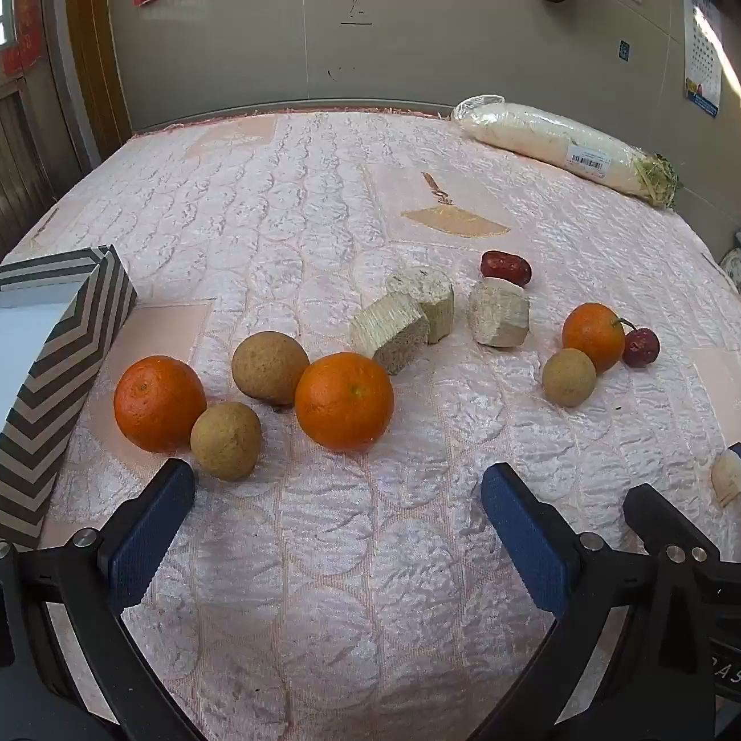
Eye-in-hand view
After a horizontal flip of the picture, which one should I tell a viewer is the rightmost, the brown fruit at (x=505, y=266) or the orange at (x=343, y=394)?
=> the orange
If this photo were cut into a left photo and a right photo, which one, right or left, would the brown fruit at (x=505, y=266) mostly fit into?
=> right
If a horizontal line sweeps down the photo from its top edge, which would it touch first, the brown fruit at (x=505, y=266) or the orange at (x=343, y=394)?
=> the brown fruit
